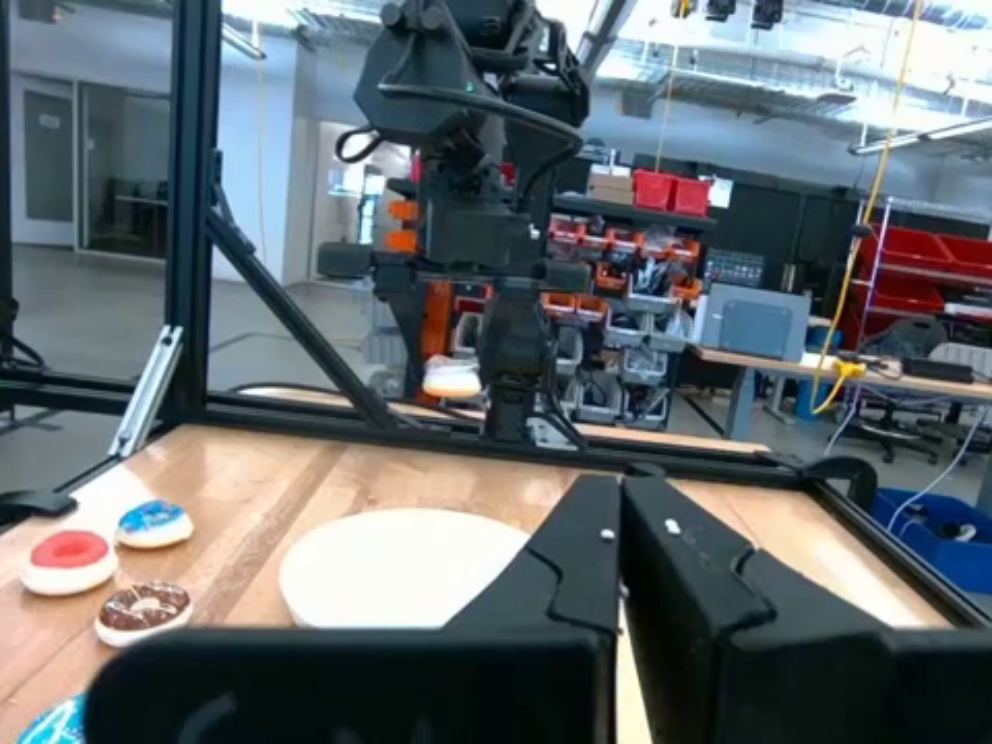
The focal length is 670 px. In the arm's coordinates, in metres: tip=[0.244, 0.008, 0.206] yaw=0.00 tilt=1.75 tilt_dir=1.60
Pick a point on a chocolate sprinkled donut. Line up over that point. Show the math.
Chocolate sprinkled donut: at (145, 606)
Spot straight below the gripper: below the image
Offset right in the image: about -0.228 m
Offset up in the image: about 0.253 m
Image right, in the arm's axes = (cos(yaw), sin(yaw)) = (cos(0.00), sin(0.00)) = (1.000, 0.000)
Image up, in the arm's axes = (-sin(yaw), cos(yaw)) = (0.000, 1.000)
Move = offset right * image right + offset up * image up = -0.228 * (1.000, 0.000) + 0.253 * (0.000, 1.000) = (-0.228, 0.253) m
New position = tip + move = (0.244, 0.008) + (-0.228, 0.253) = (0.016, 0.261) m
Length of the move = sqrt((-0.228)^2 + 0.253^2) = 0.341 m
Lined up before moving (within 0.02 m)? 0.341 >= 0.02, so no
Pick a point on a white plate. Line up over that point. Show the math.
White plate: at (389, 567)
Spot straight below the gripper: below the image
Offset right in the image: about -0.108 m
Offset up in the image: about 0.358 m
Image right, in the arm's axes = (cos(yaw), sin(yaw)) = (cos(0.00), sin(0.00)) = (1.000, 0.000)
Image up, in the arm's axes = (-sin(yaw), cos(yaw)) = (0.000, 1.000)
Move = offset right * image right + offset up * image up = -0.108 * (1.000, 0.000) + 0.358 * (0.000, 1.000) = (-0.108, 0.358) m
New position = tip + move = (0.244, 0.008) + (-0.108, 0.358) = (0.136, 0.366) m
Length of the move = sqrt((-0.108)^2 + 0.358^2) = 0.374 m
Lined up before moving (within 0.02 m)? 0.374 >= 0.02, so no
